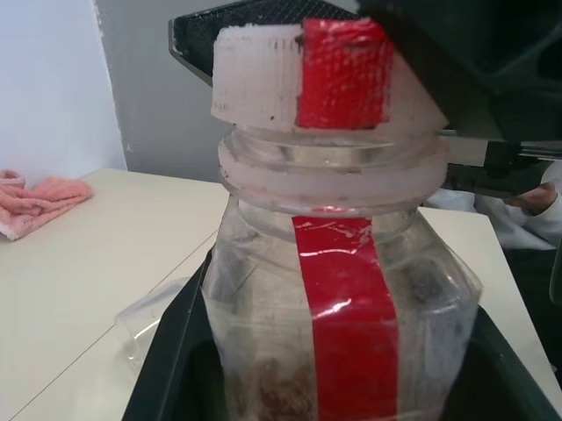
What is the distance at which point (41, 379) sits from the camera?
0.276 meters

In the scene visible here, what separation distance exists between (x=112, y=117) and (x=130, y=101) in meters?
0.059

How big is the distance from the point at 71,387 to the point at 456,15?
0.336 m

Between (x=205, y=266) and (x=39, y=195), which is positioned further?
(x=39, y=195)

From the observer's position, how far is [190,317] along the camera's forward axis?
0.212 ft

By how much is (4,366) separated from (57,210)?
329mm

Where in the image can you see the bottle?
(337, 346)

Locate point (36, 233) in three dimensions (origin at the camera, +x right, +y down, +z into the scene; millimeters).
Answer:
(-361, 32, 504)

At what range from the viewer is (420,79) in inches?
2.43

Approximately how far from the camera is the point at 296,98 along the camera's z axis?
0.200 ft

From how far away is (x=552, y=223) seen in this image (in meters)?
0.781

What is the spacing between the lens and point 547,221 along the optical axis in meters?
0.784

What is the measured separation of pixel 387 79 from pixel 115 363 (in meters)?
0.317

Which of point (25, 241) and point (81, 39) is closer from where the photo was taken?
point (25, 241)

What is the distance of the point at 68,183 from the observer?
610 mm

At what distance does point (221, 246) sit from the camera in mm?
68

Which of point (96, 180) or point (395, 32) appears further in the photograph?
point (96, 180)

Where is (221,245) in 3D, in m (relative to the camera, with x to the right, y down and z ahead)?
(-0.012, 0.007, 0.068)
